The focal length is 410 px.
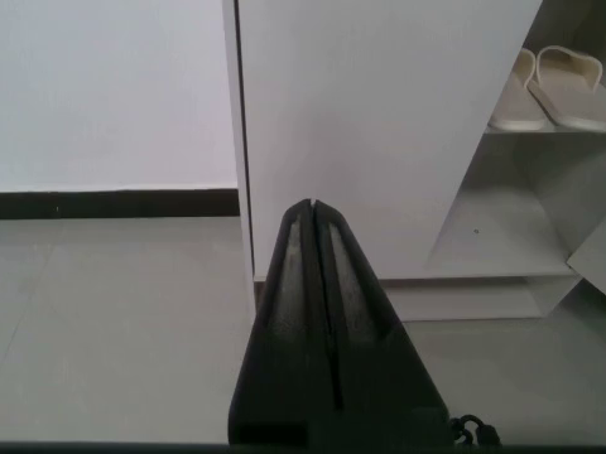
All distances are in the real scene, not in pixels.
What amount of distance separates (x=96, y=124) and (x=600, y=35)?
0.604m

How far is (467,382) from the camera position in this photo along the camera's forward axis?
0.529m

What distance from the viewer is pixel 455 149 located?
34.5 cm

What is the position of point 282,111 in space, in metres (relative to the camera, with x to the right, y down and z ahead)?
(-0.016, -0.085, 0.304)

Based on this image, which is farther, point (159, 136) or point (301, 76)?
point (159, 136)

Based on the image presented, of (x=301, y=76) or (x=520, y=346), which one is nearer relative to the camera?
(x=301, y=76)

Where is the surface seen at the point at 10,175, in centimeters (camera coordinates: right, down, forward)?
(-42.5, -7.5, 57.3)

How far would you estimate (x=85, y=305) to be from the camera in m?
0.550

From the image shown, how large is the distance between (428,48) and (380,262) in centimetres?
23.4

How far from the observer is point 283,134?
1.045 feet

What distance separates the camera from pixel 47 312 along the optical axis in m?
0.541

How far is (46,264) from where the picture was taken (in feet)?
1.914

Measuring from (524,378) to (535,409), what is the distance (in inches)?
1.46

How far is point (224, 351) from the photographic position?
0.524 m

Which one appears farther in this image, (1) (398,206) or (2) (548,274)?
(2) (548,274)

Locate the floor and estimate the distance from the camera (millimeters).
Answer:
(66, 329), 529 millimeters

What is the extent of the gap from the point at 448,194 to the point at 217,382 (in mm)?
344

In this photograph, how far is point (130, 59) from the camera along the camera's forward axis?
0.476 metres
